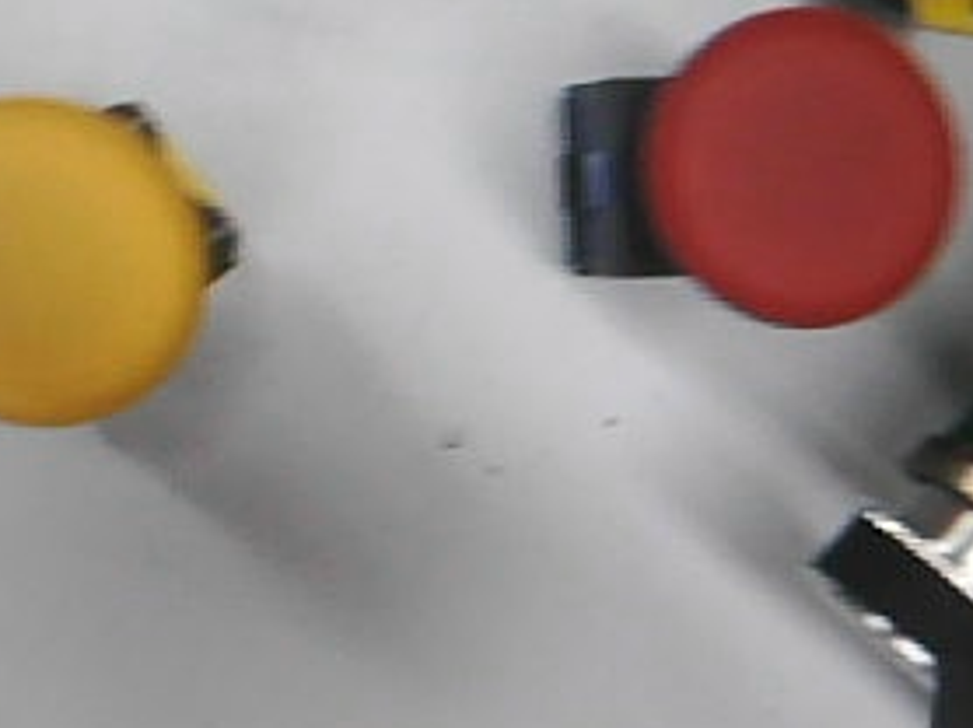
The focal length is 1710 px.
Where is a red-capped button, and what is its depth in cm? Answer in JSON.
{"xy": [803, 162], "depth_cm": 20.5}
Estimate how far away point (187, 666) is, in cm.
27.8
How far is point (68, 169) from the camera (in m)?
0.195
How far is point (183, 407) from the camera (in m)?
0.275
